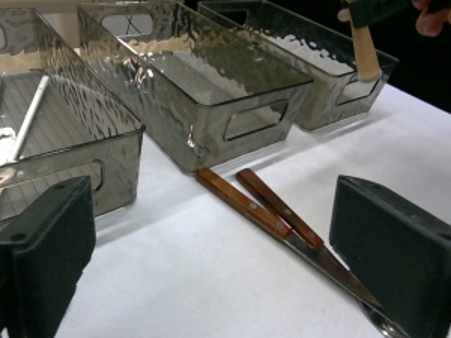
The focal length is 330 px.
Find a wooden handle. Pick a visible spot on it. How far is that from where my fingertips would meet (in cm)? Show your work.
Where the fingertips would meet: at (215, 193), depth: about 11.4 cm
Wooden handle: at (248, 178), depth: about 30.6 cm
Ahead = object depth - fingertip depth = 30.6 - 11.4 = 19.2 cm
Right of the fingertips: about 4.7 cm
Down from the fingertips: about -0.2 cm
Distance = sqrt(ahead^2 + right^2 + down^2) = sqrt(19.2^2 + 4.7^2 + (-0.2)^2) = 19.8 cm
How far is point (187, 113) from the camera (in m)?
0.275
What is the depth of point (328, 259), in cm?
25.1
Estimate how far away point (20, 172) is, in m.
0.186
